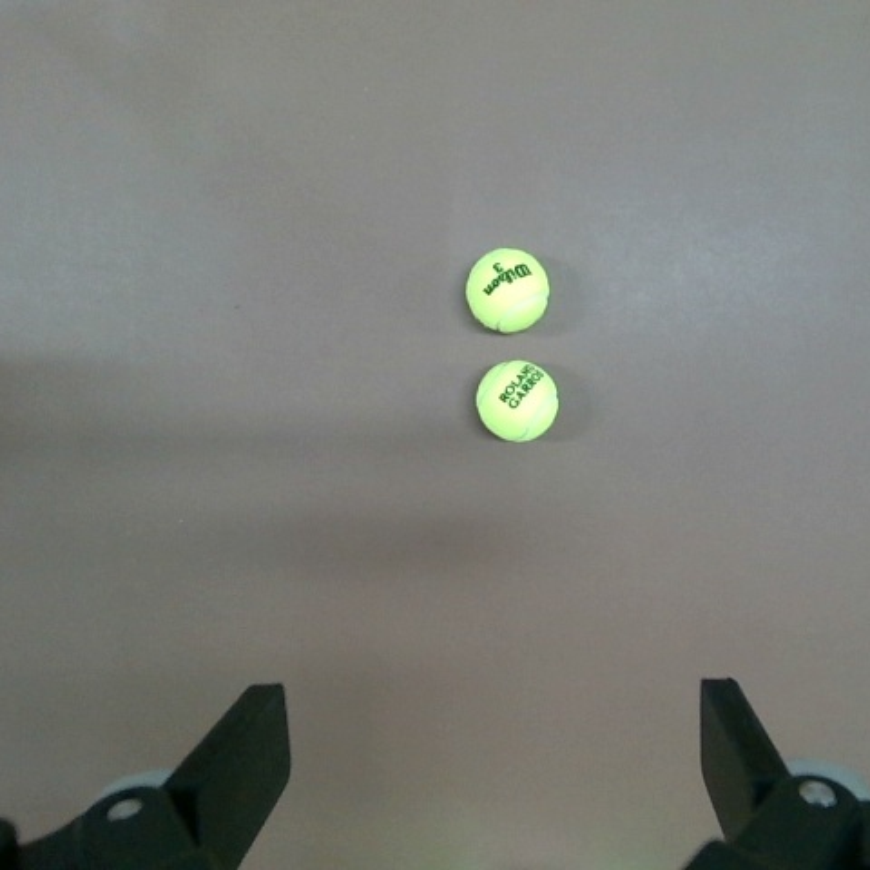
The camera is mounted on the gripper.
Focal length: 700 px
How far forward must the end effector still travel before its fingertips come level with the tennis ball located at (506, 290)? Use cm. Format: JSON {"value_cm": 41.4}
Looking at the wrist camera feed, what's the up/down separation between the tennis ball located at (506, 290) and the gripper's pointing line? Use cm. Format: JSON Count up as positive. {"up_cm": 13.0}
